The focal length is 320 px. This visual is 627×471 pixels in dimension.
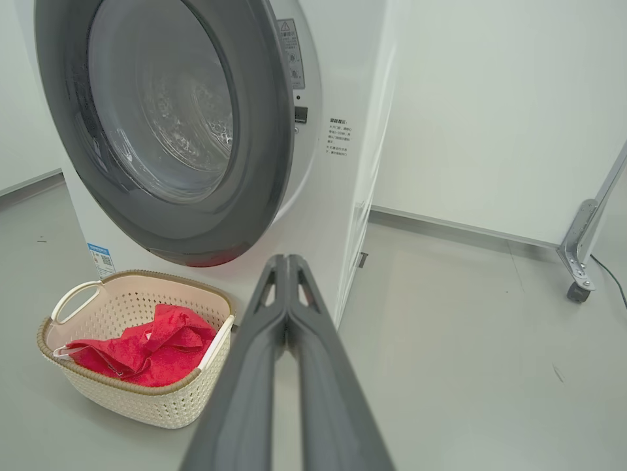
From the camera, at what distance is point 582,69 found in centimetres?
83.7

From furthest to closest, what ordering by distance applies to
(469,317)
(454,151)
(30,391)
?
(454,151)
(469,317)
(30,391)

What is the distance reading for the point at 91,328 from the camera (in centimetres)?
54.6

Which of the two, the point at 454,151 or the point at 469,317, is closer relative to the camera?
the point at 469,317

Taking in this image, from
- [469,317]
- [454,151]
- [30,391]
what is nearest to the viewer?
[30,391]

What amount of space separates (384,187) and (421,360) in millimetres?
597

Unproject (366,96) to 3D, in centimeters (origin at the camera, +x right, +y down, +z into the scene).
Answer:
(6.2, -16.8, 40.9)

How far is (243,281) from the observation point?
0.600 m

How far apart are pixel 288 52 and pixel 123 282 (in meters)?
0.515

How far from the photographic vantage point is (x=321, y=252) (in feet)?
1.721

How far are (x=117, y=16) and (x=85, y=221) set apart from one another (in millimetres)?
418

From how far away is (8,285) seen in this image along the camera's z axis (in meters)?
0.725

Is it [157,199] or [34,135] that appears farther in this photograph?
[34,135]

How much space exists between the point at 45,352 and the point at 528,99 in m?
1.177

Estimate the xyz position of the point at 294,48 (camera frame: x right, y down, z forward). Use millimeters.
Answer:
(-25, -235, 418)

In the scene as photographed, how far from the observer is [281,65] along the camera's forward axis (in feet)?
1.161

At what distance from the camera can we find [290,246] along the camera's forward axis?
20.93 inches

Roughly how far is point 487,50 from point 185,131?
78.3cm

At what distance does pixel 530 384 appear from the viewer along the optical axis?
0.656 meters

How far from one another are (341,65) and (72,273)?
854mm

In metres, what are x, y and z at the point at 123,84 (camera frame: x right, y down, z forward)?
(-0.318, -0.254, 0.513)

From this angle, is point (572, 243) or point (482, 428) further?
point (572, 243)

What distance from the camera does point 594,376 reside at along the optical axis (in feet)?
2.256
